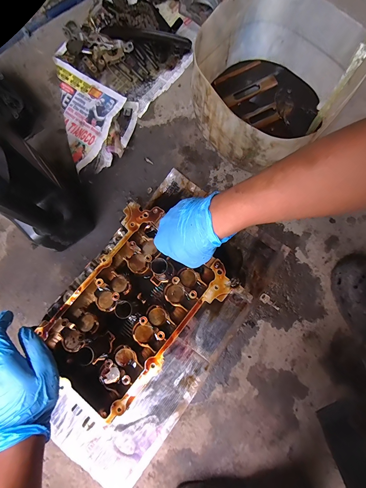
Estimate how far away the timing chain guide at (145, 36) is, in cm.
64.1
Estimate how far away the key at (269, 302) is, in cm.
52.3
